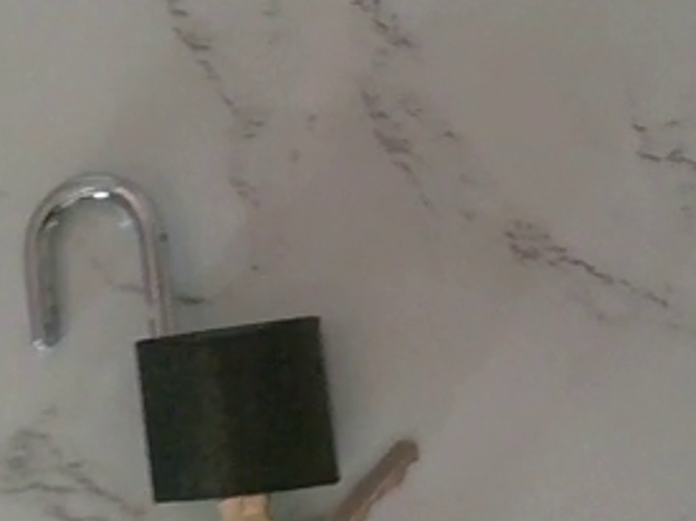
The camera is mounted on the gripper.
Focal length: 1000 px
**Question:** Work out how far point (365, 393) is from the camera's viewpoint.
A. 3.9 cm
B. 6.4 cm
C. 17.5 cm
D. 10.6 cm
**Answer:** C. 17.5 cm

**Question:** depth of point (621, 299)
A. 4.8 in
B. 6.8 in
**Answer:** B. 6.8 in

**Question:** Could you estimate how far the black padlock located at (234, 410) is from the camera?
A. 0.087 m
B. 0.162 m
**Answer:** B. 0.162 m

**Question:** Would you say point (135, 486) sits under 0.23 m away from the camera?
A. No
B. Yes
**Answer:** B. Yes

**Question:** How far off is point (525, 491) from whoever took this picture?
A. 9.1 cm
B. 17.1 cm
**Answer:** B. 17.1 cm

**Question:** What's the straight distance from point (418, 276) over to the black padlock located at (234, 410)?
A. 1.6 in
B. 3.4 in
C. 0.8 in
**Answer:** A. 1.6 in

